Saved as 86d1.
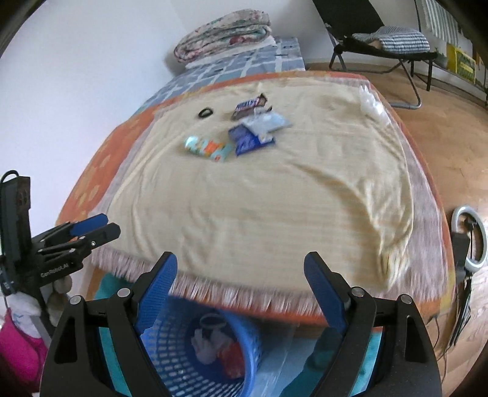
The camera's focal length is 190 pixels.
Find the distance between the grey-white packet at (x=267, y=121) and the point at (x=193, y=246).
0.22 m
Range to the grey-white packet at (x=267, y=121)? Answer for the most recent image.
0.28 m
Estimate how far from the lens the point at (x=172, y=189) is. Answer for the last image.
0.29 m
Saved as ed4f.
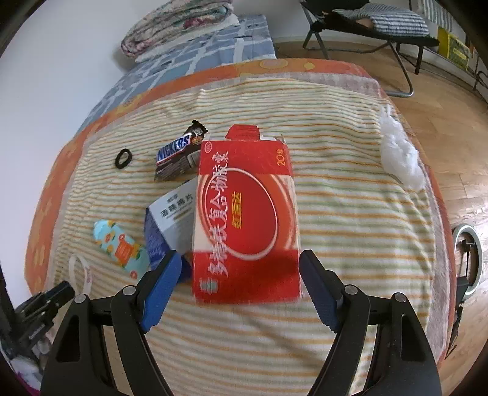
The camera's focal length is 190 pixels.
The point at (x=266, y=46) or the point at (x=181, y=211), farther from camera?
the point at (x=266, y=46)
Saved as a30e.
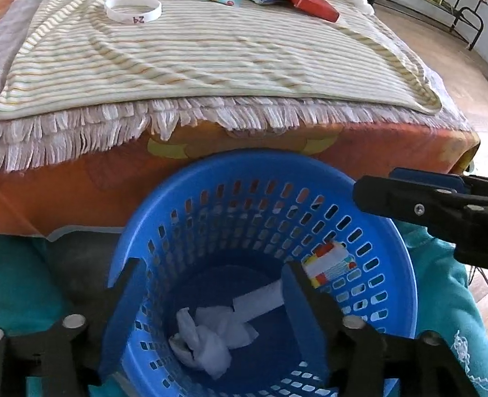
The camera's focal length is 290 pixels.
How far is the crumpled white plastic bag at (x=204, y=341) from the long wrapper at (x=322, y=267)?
0.18 m
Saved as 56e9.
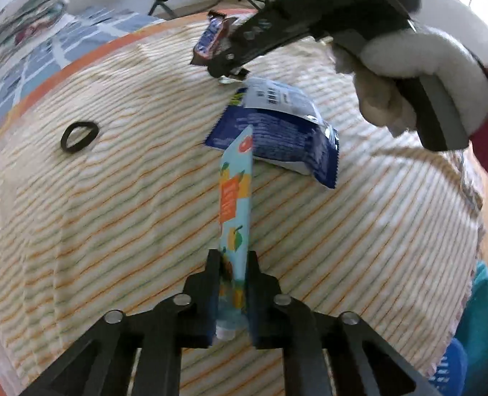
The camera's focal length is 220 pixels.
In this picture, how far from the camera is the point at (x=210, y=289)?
0.08 m
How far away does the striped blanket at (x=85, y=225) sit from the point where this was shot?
0.12 m
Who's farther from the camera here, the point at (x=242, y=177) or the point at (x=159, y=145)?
the point at (x=159, y=145)
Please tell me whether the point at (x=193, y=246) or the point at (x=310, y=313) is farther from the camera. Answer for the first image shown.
the point at (x=193, y=246)
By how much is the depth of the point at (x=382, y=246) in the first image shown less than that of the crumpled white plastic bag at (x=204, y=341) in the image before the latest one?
0.19 m
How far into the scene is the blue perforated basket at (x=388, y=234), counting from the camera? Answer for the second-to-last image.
0.24 m
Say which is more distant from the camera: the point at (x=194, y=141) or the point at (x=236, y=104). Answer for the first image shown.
the point at (x=236, y=104)
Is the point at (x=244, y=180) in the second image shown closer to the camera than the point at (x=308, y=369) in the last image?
no
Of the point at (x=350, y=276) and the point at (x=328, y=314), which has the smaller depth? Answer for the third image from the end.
the point at (x=328, y=314)
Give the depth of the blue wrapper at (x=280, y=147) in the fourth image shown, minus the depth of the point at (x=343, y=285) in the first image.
0.06 m
